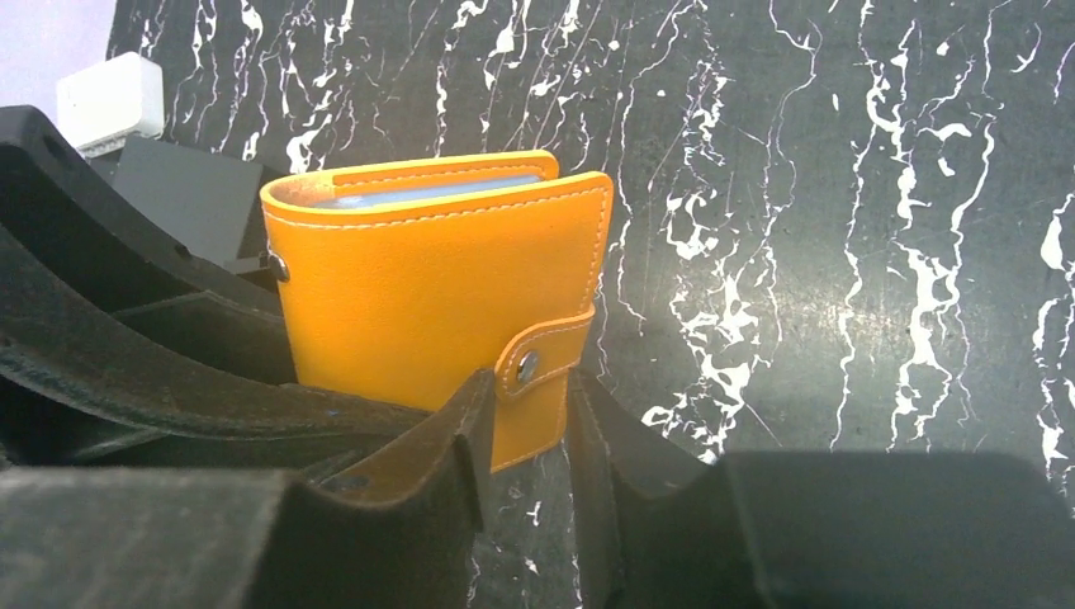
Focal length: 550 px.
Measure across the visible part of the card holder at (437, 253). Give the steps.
Actual size ≈ 7.6 cm
Opposite edges: (288, 327), (591, 304)
Size in the image = √((591 - 288)² + (327 - 304)²) = 304 px
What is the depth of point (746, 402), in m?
0.321
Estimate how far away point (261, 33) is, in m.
0.466
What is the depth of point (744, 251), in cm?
32.9
